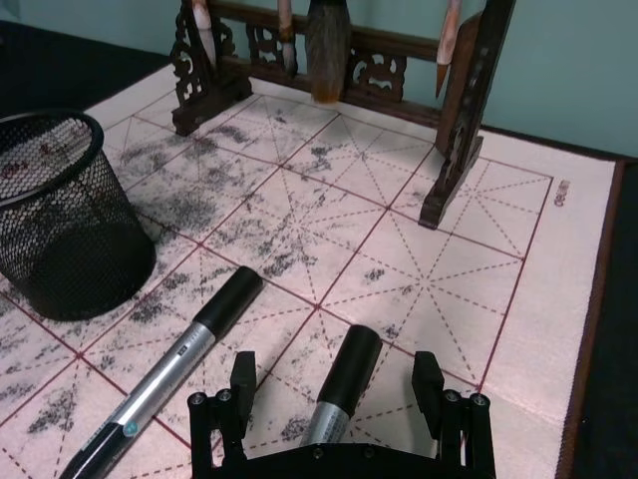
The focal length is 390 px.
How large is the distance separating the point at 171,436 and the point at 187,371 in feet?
0.105

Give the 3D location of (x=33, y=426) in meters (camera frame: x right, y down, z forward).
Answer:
(-0.145, 0.096, 0.200)

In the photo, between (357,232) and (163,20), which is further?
(163,20)

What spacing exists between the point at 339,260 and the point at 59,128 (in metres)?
0.193

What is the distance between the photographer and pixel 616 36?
0.293 metres

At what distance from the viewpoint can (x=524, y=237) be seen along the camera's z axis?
27.2 cm

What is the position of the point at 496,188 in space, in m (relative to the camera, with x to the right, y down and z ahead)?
(0.142, -0.041, 0.308)

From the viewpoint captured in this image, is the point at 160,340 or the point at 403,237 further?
the point at 403,237

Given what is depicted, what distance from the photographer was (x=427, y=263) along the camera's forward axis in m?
0.261

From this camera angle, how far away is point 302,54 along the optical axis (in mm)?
340

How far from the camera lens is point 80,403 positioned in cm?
20.7

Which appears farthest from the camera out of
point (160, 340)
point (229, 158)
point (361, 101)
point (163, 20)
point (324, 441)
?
point (163, 20)

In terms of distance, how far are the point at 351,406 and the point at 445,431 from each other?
2.78 inches

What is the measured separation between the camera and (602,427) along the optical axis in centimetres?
18.8

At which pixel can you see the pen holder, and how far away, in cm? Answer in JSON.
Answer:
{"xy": [59, 229], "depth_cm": 19.8}

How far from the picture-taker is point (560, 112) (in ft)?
1.119

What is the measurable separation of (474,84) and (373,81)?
0.282ft

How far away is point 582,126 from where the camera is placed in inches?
13.34
